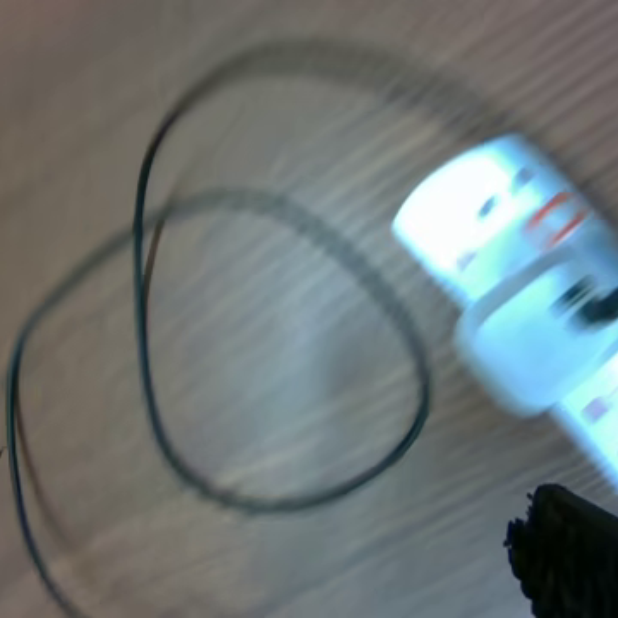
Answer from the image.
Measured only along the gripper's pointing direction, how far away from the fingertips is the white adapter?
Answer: Estimated 4.5 inches.
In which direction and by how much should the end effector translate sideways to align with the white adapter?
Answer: My estimate is 4.8 inches to the right.
